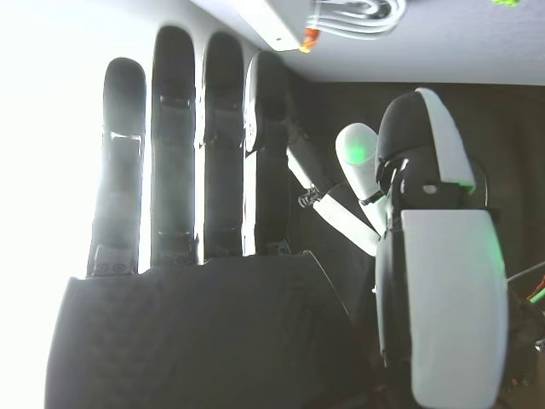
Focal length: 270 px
What's the depth to pixel (352,21)?
332 mm

Estimate the distance from the camera to pixel (378,31).
336 mm

Quick check: how far is pixel (352,21) from pixel (455,99)?
489 mm

